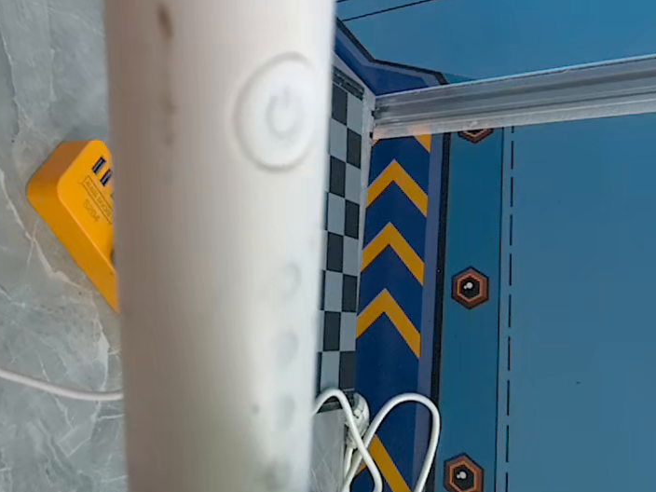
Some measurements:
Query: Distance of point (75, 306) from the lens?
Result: 39.7 cm.
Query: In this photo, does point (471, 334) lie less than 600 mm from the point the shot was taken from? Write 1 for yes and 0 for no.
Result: 0
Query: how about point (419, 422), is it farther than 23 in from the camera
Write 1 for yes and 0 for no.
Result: 1
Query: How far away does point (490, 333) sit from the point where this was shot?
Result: 77.8 cm.
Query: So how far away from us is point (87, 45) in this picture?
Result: 39.8 cm.
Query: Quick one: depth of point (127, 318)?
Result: 6.7 cm.
